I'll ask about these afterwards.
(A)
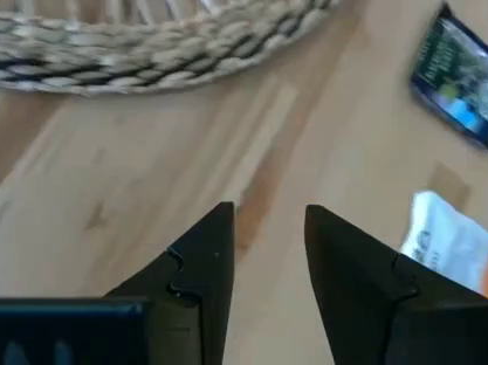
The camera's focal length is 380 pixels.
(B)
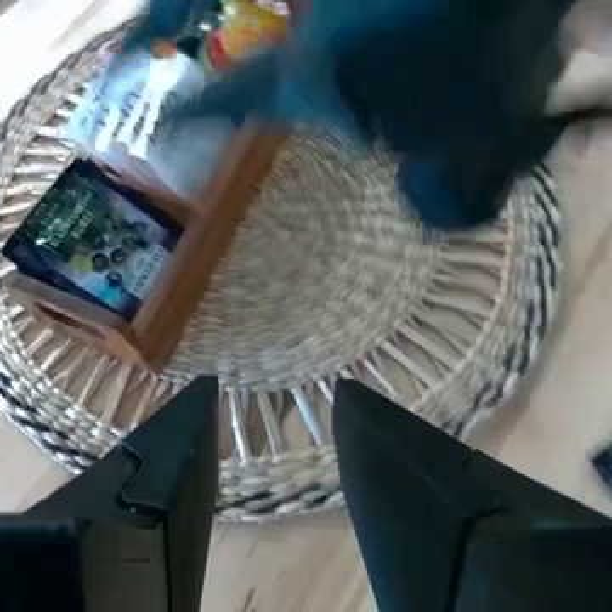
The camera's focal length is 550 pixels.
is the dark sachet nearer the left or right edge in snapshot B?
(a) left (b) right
a
